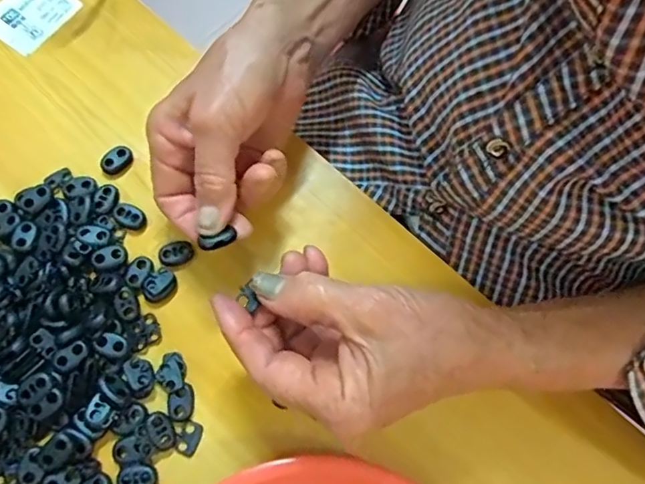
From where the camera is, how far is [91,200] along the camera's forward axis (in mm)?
326

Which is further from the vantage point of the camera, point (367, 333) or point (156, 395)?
point (156, 395)

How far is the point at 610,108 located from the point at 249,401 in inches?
9.63

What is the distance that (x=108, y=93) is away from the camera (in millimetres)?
420

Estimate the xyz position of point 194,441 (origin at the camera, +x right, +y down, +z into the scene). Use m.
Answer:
(-0.073, 0.114, 0.298)

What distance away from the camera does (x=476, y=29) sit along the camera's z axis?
0.30m

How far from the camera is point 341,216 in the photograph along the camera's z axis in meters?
0.35

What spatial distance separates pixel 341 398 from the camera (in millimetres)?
230

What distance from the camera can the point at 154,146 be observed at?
0.29 metres

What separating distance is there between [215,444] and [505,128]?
0.23 metres

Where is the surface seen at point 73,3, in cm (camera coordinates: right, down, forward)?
(-18.5, -17.6, 38.0)

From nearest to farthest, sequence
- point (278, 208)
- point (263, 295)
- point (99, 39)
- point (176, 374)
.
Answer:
point (263, 295) → point (176, 374) → point (278, 208) → point (99, 39)

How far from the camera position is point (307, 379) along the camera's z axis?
23.6cm

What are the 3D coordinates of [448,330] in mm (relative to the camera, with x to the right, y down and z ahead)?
(55, 39, 235)

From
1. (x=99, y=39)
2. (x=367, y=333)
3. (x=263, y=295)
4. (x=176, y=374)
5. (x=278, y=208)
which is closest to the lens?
(x=367, y=333)

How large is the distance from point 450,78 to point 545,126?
0.07 metres

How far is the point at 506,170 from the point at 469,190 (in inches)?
0.91

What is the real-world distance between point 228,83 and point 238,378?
0.17 m

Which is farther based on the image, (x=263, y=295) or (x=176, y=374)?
(x=176, y=374)

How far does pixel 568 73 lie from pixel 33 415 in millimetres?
335

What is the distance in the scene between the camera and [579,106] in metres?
0.27

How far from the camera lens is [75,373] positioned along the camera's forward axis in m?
0.29
